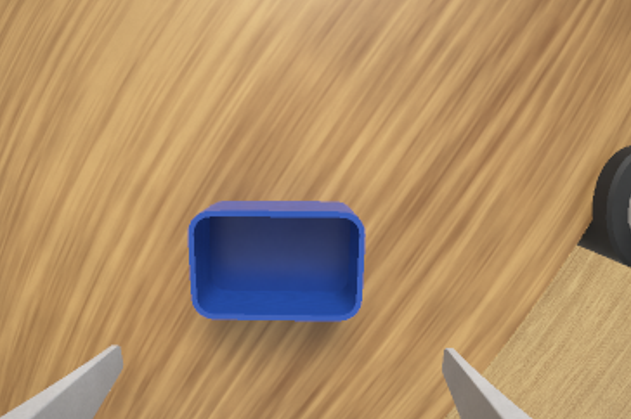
the spot at pixel (x=276, y=83) lateral side relative to the gripper:
Left.
the tray @ (x=276, y=260) lateral side relative to the gripper:
Left.
the spot at pixel (x=505, y=82) lateral side relative to the gripper:
Right.
the spot at pixel (x=349, y=96) lateral side relative to the gripper:
Right.
the tray @ (x=276, y=260) approach depth from the fingertips:
15.5cm.
